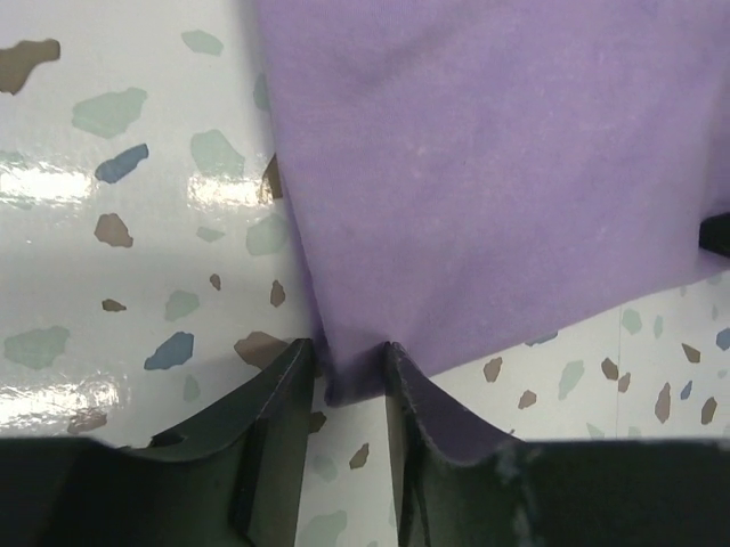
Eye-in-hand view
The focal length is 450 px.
[INFO] depth at point (x=294, y=130): 141 millimeters
[INFO] point (x=250, y=301) camera depth: 144 millimeters
[INFO] estimated depth of point (x=428, y=113): 156 millimeters
